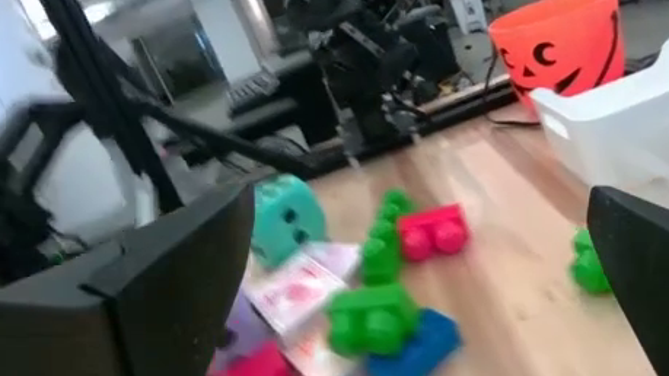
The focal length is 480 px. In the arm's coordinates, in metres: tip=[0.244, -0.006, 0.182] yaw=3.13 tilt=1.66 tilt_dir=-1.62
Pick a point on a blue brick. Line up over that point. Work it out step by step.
Blue brick: pixel (403, 362)
Going straight down, the gripper lands: below the picture
Offset right in the picture: about -0.065 m
Offset up in the picture: about 0.162 m
Picture right, in the arm's axes = (cos(yaw), sin(yaw)) = (cos(3.13), sin(3.13)) = (-1.000, 0.012)
Picture up, in the arm's axes = (-sin(yaw), cos(yaw)) = (-0.012, -1.000)
Move = offset right * picture right + offset up * picture up = -0.065 * (-1.000, 0.012) + 0.162 * (-0.012, -1.000) = (0.063, -0.163) m
Target = tip + move = (0.244, -0.006) + (0.063, -0.163) = (0.307, -0.169) m
Length of the move = sqrt(0.063^2 + (-0.163)^2) = 0.175 m
Lined up before the move (within 0.02 m)? 0.175 >= 0.02, so no
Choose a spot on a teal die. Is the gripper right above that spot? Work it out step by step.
Teal die: pixel (289, 226)
Going straight down, the gripper lands: below the picture
Offset right in the picture: about -0.175 m
Offset up in the picture: about 0.376 m
Picture right, in the arm's axes = (cos(yaw), sin(yaw)) = (cos(3.13), sin(3.13)) = (-1.000, 0.012)
Picture up, in the arm's axes = (-sin(yaw), cos(yaw)) = (-0.012, -1.000)
Move = offset right * picture right + offset up * picture up = -0.175 * (-1.000, 0.012) + 0.376 * (-0.012, -1.000) = (0.170, -0.378) m
Target = tip + move = (0.244, -0.006) + (0.170, -0.378) = (0.414, -0.384) m
Length of the move = sqrt(0.170^2 + (-0.378)^2) = 0.414 m
Lined up (within 0.02 m)? 0.414 >= 0.02, so no
